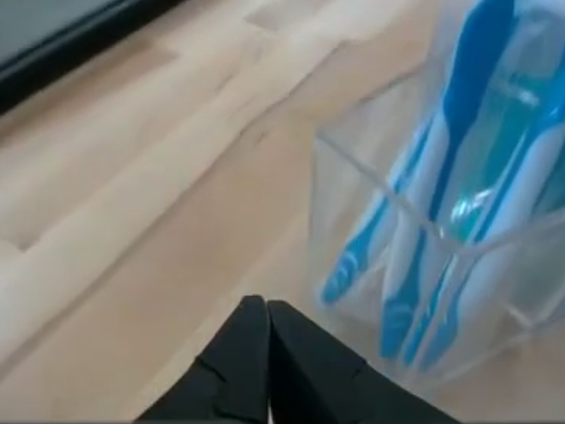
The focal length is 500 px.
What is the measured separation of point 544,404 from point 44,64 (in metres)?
0.316

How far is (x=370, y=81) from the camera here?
31.0 cm

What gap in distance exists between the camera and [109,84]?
12.42 inches

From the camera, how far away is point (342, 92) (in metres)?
0.303

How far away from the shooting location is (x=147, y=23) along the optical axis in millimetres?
362

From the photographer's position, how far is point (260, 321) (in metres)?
0.093

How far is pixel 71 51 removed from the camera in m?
0.313

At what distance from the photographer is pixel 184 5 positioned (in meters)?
0.381

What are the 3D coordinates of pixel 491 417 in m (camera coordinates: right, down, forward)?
(0.076, 0.076, 0.191)

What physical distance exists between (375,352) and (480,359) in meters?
0.044

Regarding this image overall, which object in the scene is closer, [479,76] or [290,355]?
[290,355]

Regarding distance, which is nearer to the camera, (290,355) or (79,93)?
(290,355)

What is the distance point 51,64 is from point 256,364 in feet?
0.972

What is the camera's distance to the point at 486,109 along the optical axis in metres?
0.158

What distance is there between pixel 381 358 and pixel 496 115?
0.092 meters

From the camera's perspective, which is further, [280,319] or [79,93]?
[79,93]

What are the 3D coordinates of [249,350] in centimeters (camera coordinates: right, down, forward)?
(-0.5, 2.2, 7.9)

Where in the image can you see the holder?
(494, 243)
